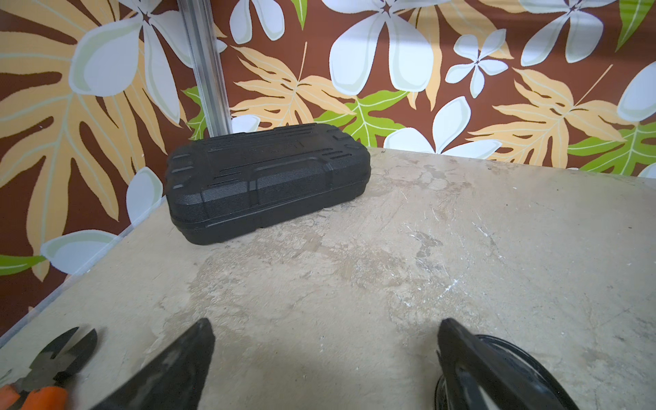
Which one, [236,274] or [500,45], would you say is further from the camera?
[500,45]

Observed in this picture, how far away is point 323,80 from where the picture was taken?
0.442m

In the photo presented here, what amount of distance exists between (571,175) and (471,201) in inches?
10.15

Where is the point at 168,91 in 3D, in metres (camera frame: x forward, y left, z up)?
(0.374, 0.257, 0.170)

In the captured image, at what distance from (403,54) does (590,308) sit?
1.319 feet

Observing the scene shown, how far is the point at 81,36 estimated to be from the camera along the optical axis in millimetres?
247

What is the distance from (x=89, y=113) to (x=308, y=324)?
1.080 feet

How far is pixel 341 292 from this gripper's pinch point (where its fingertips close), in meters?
0.133

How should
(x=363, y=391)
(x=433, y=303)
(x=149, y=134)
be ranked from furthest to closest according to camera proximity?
1. (x=149, y=134)
2. (x=433, y=303)
3. (x=363, y=391)

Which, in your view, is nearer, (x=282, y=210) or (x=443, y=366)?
(x=443, y=366)

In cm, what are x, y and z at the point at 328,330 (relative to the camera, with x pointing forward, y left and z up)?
(19.6, -0.2, -10.2)

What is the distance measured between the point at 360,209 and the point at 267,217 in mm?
129

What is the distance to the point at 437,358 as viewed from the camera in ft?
0.602

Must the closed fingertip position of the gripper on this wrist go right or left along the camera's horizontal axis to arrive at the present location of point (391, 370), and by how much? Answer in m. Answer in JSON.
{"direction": "right", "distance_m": 0.050}

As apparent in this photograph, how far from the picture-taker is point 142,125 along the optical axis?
0.335 m

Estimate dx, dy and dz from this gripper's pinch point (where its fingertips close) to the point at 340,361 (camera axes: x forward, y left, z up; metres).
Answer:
(0.084, -0.012, -0.066)

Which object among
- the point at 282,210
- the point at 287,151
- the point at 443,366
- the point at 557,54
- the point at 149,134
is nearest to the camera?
the point at 443,366

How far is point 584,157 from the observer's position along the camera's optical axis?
0.454 meters

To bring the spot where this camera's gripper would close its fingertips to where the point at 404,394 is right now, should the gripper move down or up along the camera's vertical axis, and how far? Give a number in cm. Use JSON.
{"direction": "down", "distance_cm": 7.9}

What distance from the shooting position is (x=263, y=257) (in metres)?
0.251

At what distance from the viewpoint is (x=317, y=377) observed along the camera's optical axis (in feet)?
0.559

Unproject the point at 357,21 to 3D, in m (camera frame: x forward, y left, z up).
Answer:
(0.385, -0.054, 0.284)

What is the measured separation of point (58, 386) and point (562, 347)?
37.9cm

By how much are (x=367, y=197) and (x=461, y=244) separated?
5.21 inches

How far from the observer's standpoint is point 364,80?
434 millimetres

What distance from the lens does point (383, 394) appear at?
165 mm

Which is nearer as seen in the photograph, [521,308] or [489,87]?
[521,308]
